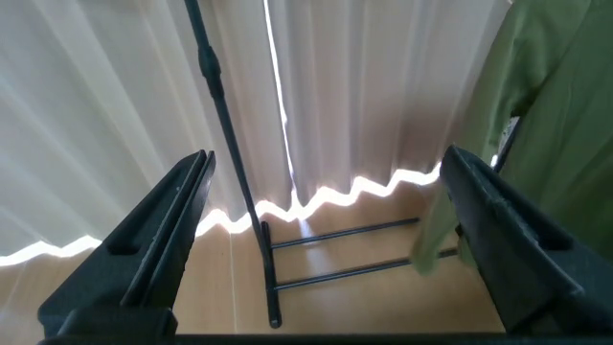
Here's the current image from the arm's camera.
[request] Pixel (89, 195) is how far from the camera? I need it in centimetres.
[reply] 106.5 centimetres
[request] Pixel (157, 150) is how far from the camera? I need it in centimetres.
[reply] 96.6 centimetres
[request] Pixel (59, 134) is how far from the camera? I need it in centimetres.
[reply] 86.9 centimetres
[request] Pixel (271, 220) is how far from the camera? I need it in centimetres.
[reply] 128.1 centimetres
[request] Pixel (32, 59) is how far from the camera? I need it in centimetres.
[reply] 72.8 centimetres
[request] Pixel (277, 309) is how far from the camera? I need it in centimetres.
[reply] 102.7 centimetres
